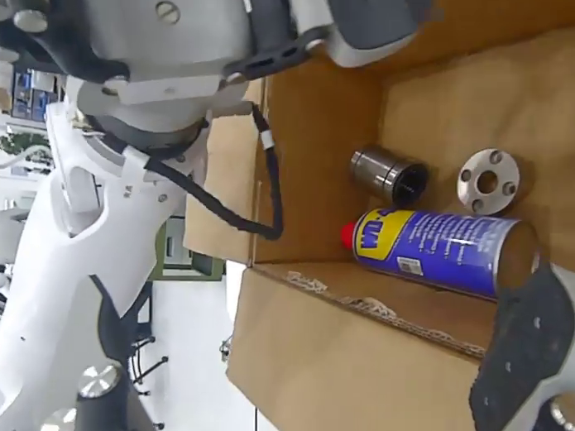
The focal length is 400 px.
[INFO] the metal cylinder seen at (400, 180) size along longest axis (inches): 3.4
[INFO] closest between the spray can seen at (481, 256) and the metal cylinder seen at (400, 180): spray can
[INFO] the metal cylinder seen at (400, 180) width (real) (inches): 1.9
